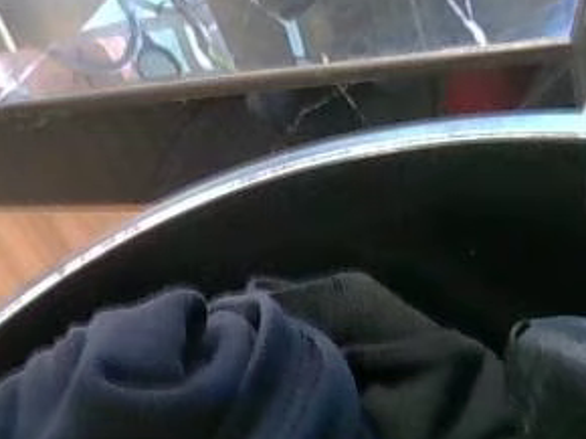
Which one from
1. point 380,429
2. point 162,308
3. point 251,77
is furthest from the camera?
point 251,77

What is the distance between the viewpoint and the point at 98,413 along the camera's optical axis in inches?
6.06

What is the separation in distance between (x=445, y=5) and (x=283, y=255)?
0.870 ft

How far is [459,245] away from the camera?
21.6cm

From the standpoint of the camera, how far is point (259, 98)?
0.454 meters

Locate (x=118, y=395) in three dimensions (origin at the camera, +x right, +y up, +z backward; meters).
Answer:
(-0.033, -0.034, -0.155)

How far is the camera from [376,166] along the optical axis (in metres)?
0.209

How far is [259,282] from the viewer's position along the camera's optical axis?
24.5 centimetres

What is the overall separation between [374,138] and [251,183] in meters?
0.037

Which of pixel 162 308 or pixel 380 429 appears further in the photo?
pixel 380 429

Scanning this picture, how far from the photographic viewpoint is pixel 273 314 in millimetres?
187

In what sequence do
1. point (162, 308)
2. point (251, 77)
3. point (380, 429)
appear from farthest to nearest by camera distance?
point (251, 77), point (380, 429), point (162, 308)

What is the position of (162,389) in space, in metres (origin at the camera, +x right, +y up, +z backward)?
(-0.026, -0.033, -0.160)

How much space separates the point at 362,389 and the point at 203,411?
0.334 ft

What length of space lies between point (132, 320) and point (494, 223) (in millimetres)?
90

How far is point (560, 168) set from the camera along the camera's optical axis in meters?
0.192

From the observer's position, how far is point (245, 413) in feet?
0.539

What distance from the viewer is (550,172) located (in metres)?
0.194

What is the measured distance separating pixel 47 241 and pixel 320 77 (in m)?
0.337

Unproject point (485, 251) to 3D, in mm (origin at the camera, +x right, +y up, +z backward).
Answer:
(47, -8, -213)

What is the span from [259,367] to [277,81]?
292 millimetres

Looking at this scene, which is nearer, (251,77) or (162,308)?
(162,308)

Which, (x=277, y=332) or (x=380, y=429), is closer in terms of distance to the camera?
(x=277, y=332)
